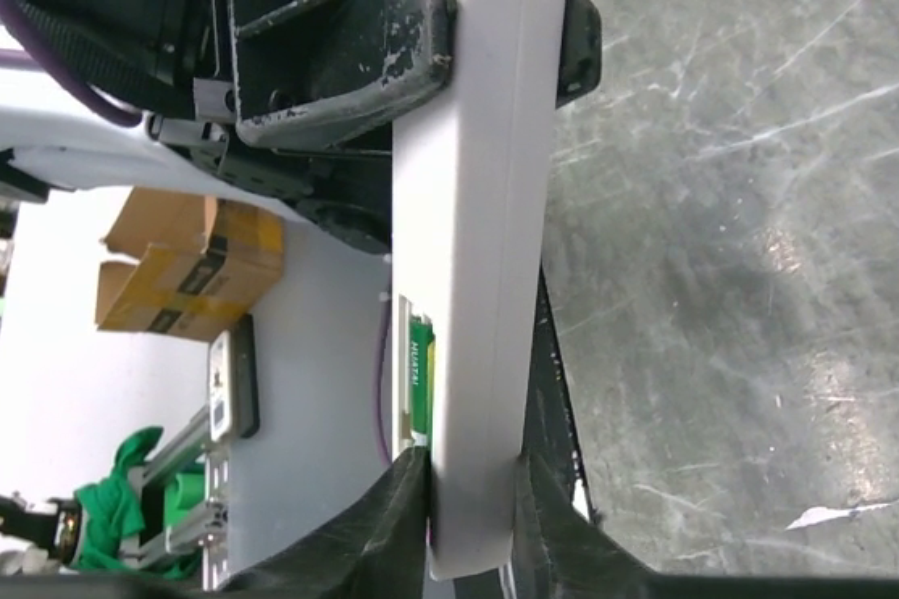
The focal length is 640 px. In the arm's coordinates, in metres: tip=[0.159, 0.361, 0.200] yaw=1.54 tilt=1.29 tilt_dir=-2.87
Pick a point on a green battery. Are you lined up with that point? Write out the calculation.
Green battery: pixel (422, 335)
Spot straight below the gripper: (801, 513)
Offset right in the image ≈ 0.009 m (as if seen from straight overhead; perspective puts the point's pixel left of the landing spot)
Offset up in the image ≈ 0.024 m
Image right, in the arm's axes = (cos(yaw), sin(yaw)) = (cos(1.54), sin(1.54)) = (0.031, 1.000)
Image up, in the arm's axes = (-sin(yaw), cos(yaw)) = (-1.000, 0.031)
Move = offset right × image right + offset up × image up = 0.009 × (0.031, 1.000) + 0.024 × (-1.000, 0.031) = (-0.024, 0.010) m
Target = tip + move = (0.159, 0.361) + (-0.024, 0.010) = (0.135, 0.371) m
Length of the move = √((-0.024)² + 0.010²) = 0.026 m
Lined up (within 0.02 m)? 0.026 ≥ 0.02, so no
